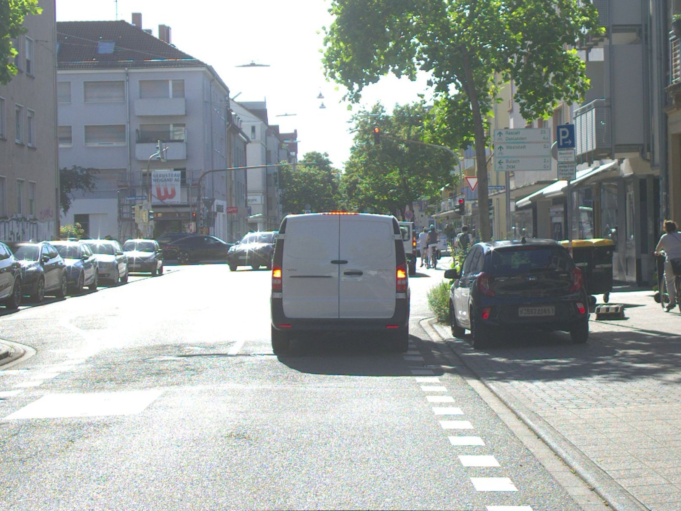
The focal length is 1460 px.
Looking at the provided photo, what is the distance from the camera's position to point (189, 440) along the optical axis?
11.5m

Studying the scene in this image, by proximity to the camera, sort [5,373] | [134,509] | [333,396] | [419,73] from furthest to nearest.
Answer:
[419,73]
[5,373]
[333,396]
[134,509]

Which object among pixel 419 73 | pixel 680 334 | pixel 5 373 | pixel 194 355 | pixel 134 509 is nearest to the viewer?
pixel 134 509

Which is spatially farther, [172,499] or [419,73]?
[419,73]

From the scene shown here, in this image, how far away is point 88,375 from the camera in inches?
678

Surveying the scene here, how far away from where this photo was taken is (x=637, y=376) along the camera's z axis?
15919 mm

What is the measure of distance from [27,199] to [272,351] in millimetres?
34855

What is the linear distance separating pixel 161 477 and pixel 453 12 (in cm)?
1701

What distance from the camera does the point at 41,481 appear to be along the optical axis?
941 centimetres

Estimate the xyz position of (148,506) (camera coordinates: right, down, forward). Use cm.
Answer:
(-110, 143, 840)

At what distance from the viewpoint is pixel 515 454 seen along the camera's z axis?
34.9 feet

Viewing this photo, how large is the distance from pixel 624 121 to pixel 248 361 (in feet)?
58.2

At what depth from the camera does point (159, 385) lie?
15.7m

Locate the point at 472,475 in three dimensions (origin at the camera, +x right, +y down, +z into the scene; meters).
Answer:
(0.88, 1.45, 9.70)

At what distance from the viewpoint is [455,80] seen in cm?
2697

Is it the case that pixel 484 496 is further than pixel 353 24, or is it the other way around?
pixel 353 24

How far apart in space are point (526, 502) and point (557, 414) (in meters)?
4.38

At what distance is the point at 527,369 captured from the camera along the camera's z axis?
1749cm

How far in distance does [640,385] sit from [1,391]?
22.5 ft

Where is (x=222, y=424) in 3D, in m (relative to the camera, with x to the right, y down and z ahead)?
(-0.99, 1.41, 12.23)

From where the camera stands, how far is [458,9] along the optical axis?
82.9 feet

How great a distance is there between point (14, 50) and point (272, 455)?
9.90 meters

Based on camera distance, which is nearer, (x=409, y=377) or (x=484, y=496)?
(x=484, y=496)
